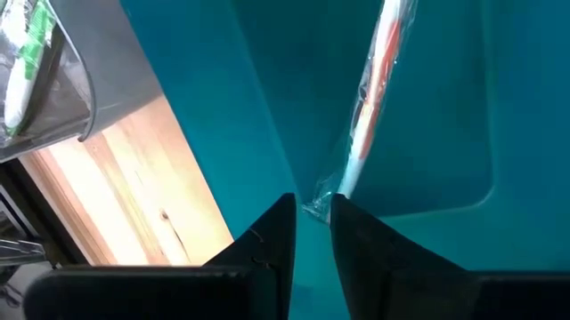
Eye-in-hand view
Does the teal bin @ 256,59 appear on the right-hand side relative to the gripper? Answer in JSON.
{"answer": false}

How far is the teal bin @ 256,59 beyond where the jaws currently end, along the gripper axis, in cm? Answer in JSON.
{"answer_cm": 6.6}

Along the hand's up/down axis, how far is the teal bin @ 256,59 from the gripper's pointing line, in cm? Answer in JSON. Count down as positive.
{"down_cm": -5.5}

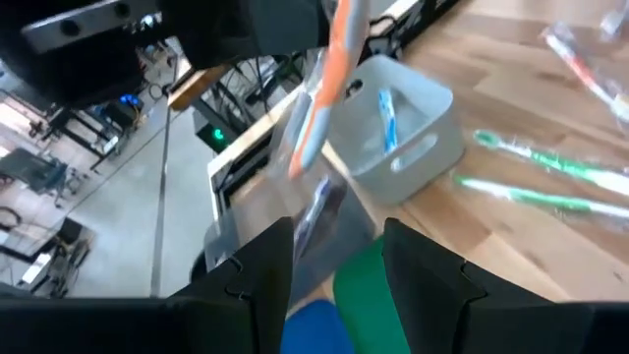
Does the green toothbrush @ 605,178 appear on the right-hand side relative to the gripper? Answer in JSON.
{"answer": true}

How far is the green toothbrush @ 605,178 beyond where the jaws currently end, along the gripper axis, in cm? Answer in JSON.
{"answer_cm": 16.7}

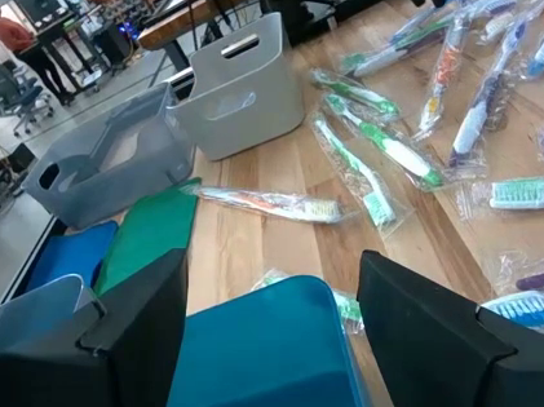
Does the green toothbrush @ 376,204 appear on the right-hand side relative to the gripper? Answer in JSON.
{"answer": true}

How far is the green toothbrush @ 376,204 beyond where the jaws currently end, along the gripper axis, in cm? Answer in JSON.
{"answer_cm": 19.3}

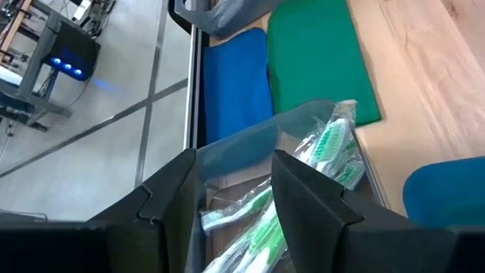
How far is the green-bristled toothbrush @ 217,219 beyond where the jaws currently end, along the gripper axis, in cm? Answer in JSON.
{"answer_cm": 14.5}

